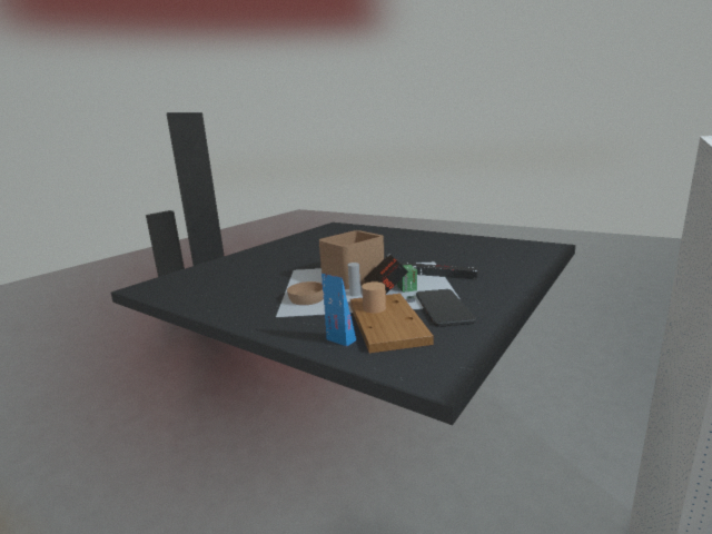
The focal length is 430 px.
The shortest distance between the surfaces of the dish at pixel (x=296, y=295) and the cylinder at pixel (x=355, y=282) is 2.0 inches.
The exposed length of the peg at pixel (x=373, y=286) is 1.8 inches.
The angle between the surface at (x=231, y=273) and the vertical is 90 deg.
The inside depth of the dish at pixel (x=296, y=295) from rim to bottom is 0.7 inches.
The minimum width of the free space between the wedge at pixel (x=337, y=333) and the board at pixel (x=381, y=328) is 0.5 inches.
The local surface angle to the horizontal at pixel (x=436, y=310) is 1 deg.
